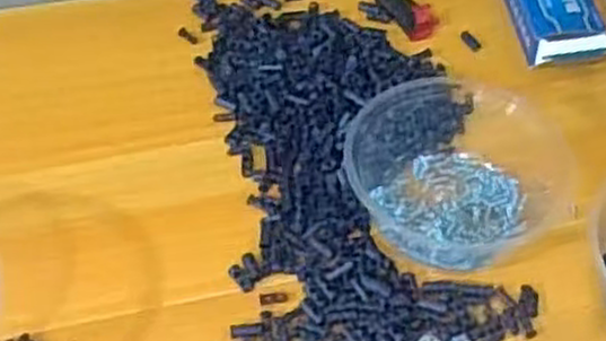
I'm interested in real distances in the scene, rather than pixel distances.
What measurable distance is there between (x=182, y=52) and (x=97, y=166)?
4.52 inches

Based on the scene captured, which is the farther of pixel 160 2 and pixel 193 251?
pixel 160 2

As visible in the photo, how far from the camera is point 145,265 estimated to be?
54.7 cm

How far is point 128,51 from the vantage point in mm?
676

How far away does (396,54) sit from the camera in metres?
0.645

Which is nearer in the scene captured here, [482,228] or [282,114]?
[482,228]

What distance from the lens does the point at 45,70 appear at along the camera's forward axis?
2.183 ft

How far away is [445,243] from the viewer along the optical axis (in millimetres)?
541

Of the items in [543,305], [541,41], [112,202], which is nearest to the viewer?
[543,305]

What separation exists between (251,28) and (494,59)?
18.7cm

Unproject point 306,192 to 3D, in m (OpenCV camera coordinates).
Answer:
(0.002, 0.014, 0.574)

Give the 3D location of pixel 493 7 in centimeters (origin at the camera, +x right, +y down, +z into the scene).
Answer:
(15.5, -13.2, 70.9)

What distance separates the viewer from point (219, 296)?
0.531 meters

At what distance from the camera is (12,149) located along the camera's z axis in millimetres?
620

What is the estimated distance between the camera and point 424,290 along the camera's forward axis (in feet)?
1.743

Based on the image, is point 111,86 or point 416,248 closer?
point 416,248

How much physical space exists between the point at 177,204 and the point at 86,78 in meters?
0.148

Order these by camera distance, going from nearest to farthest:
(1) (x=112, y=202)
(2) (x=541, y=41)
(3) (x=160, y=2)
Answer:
1. (1) (x=112, y=202)
2. (2) (x=541, y=41)
3. (3) (x=160, y=2)

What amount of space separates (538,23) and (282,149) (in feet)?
0.728

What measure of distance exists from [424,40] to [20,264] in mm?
333

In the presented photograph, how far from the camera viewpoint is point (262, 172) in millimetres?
588

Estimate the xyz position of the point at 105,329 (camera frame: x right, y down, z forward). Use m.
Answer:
(-0.114, 0.091, 0.519)
